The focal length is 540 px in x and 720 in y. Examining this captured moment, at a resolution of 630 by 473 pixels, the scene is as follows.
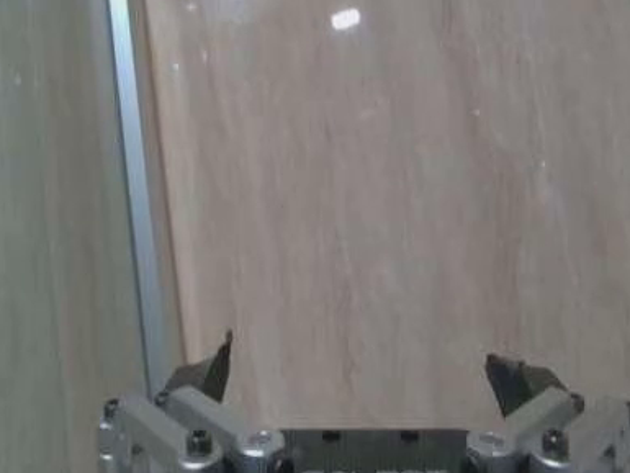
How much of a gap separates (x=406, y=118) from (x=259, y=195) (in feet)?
0.609

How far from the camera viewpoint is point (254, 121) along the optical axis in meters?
0.644

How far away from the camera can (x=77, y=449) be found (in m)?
0.598

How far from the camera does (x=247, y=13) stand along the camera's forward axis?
661mm

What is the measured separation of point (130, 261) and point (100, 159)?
0.097 metres

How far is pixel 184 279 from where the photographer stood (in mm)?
625

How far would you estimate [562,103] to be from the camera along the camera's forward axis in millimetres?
571

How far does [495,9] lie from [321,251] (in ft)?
0.958

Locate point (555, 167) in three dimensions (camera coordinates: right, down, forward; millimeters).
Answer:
(262, -56, 565)

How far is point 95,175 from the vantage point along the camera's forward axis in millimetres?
606

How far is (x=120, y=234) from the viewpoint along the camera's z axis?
59.8 centimetres

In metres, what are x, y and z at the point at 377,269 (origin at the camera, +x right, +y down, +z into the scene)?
(0.069, 0.027, 0.594)

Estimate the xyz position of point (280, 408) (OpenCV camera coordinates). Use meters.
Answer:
(-0.039, 0.143, 0.601)

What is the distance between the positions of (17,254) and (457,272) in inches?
20.05

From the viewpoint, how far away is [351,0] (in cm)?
63.5

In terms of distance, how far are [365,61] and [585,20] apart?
25.1 cm

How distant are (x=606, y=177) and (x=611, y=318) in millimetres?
113

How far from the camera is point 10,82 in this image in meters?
0.653
